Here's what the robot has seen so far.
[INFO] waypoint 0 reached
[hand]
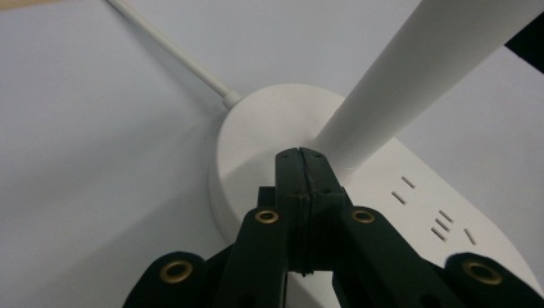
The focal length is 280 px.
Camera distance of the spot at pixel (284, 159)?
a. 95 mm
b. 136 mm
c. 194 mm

a

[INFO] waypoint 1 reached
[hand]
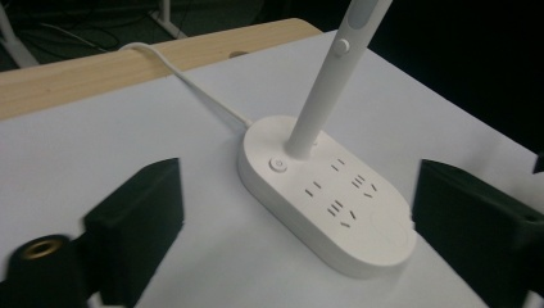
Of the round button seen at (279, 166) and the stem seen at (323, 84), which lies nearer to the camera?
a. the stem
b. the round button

a

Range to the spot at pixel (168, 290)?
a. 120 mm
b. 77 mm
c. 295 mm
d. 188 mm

d

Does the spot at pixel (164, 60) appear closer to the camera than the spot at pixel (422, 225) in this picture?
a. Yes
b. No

b

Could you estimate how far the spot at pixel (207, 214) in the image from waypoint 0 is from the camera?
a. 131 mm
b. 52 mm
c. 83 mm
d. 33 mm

a

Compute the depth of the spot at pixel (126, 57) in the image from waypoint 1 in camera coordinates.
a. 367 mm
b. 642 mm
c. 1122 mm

a

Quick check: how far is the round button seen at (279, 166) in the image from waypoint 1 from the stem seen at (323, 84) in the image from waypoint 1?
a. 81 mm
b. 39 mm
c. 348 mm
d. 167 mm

a

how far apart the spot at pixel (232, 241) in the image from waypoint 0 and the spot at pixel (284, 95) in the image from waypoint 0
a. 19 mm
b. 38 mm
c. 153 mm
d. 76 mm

d

